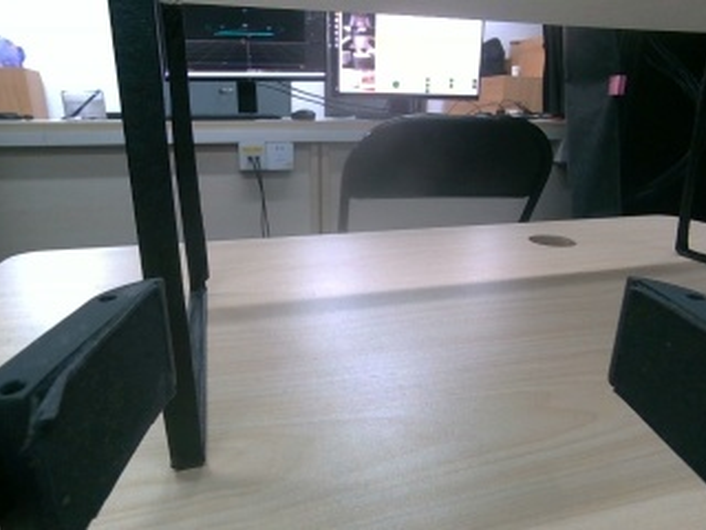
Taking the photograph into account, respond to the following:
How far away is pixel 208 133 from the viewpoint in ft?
4.66

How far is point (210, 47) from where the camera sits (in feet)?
5.47

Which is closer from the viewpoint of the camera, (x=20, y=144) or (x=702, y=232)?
(x=702, y=232)

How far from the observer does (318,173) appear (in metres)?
1.55

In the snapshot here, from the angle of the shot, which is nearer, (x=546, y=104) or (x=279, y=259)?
(x=279, y=259)

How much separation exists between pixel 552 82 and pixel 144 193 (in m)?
1.96

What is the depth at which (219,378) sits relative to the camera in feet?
0.83

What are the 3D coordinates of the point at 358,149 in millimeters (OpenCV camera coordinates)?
(10, -222, 919)

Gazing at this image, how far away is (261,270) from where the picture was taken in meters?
0.42

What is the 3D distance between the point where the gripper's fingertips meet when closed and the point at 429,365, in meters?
0.17

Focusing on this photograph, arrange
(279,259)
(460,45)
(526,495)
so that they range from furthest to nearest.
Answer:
(460,45)
(279,259)
(526,495)

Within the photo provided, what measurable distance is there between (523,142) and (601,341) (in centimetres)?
73.1

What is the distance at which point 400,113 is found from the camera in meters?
1.90

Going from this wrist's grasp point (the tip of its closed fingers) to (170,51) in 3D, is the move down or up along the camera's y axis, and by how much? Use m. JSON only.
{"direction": "up", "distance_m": 0.150}

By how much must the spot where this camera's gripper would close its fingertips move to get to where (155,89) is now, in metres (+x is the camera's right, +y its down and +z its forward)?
(-0.068, -0.061, 0.030)

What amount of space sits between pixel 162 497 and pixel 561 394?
0.623ft

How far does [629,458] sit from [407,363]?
114mm

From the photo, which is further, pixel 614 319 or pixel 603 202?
pixel 603 202

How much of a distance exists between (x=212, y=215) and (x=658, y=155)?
4.428 ft

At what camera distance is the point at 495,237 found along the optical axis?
0.54 meters

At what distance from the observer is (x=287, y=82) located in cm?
185.3

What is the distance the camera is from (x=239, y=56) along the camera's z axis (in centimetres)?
170.5

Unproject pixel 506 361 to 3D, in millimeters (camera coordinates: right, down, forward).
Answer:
(87, 55, 275)

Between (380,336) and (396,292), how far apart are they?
0.255ft

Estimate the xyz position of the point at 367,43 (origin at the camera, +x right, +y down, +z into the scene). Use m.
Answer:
(0.051, -0.810, 1.743)

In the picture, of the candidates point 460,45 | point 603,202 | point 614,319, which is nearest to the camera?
point 614,319

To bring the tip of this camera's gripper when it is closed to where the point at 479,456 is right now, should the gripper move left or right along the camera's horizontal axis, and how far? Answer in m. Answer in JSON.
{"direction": "right", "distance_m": 0.045}
